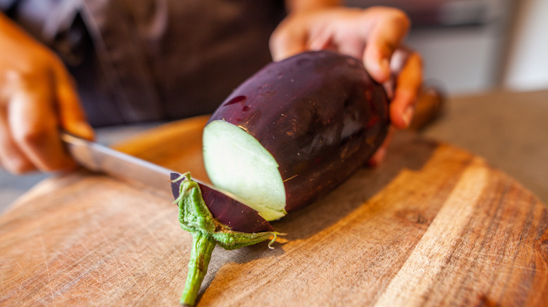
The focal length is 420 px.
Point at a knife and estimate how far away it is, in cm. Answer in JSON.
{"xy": [162, 181], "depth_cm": 28.9}
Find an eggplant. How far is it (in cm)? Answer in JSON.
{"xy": [279, 150], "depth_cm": 24.6}
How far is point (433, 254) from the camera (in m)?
0.24
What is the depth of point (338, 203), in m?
0.29
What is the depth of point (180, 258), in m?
0.26
